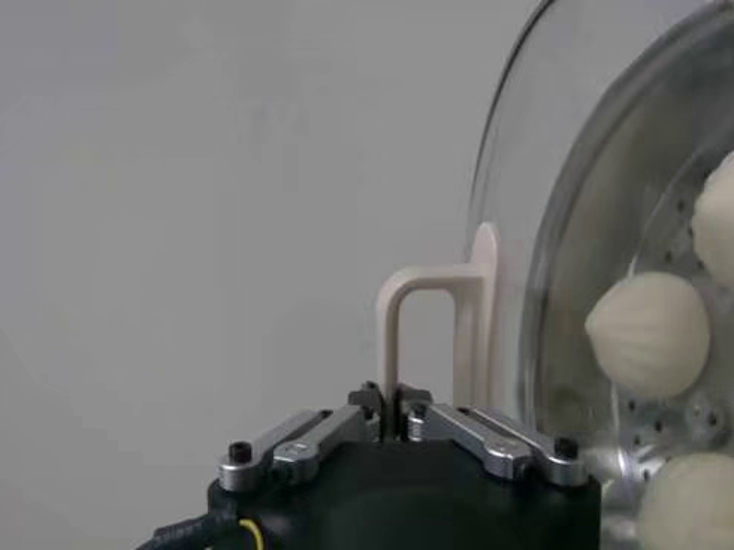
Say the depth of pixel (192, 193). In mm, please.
506 mm

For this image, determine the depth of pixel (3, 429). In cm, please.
50.9 cm

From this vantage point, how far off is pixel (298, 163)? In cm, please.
51.2 cm

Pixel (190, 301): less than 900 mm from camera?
Yep

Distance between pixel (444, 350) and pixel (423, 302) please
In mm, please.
57 mm

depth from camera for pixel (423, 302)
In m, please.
0.526 m

